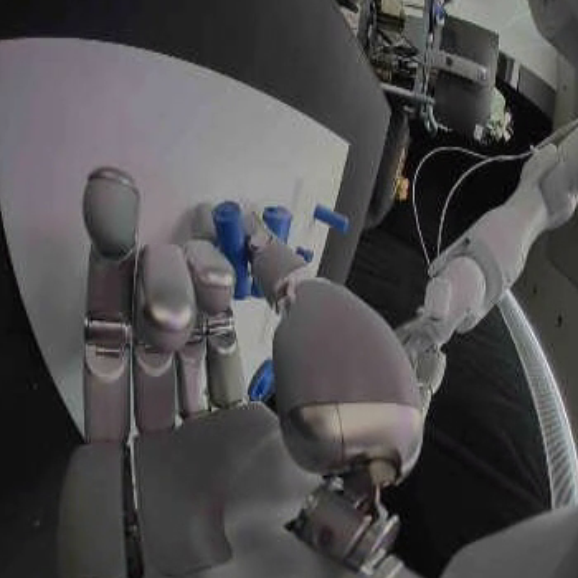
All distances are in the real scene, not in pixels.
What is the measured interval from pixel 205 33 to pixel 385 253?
8.235 feet

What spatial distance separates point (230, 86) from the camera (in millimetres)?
110

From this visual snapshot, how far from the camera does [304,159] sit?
0.21m

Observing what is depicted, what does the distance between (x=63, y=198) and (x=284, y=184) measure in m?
0.17

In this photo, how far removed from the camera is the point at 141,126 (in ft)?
0.25

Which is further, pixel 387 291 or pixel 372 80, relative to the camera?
pixel 387 291

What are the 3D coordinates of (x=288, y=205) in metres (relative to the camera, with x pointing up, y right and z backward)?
(0.067, 0.000, -0.216)

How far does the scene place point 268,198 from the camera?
7.28 inches

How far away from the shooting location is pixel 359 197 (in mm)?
517

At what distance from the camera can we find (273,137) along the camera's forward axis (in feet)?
0.53

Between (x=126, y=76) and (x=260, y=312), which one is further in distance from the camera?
(x=260, y=312)

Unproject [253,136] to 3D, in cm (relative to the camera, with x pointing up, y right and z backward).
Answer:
(8.8, -2.3, -14.3)

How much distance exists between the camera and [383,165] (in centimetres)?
127.9

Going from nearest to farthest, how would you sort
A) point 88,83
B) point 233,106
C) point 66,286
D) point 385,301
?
point 88,83, point 66,286, point 233,106, point 385,301

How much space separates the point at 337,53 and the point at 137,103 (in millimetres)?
246

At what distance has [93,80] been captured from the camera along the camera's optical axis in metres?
0.05

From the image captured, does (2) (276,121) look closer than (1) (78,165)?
No

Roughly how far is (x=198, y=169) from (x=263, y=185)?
0.07m

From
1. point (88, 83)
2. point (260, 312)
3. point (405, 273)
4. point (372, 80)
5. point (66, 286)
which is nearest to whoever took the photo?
point (88, 83)

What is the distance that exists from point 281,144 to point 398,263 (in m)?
2.37

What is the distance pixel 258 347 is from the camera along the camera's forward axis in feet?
0.95

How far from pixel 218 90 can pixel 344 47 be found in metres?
0.22

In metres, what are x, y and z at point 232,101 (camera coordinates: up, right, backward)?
(0.094, -0.032, -0.116)
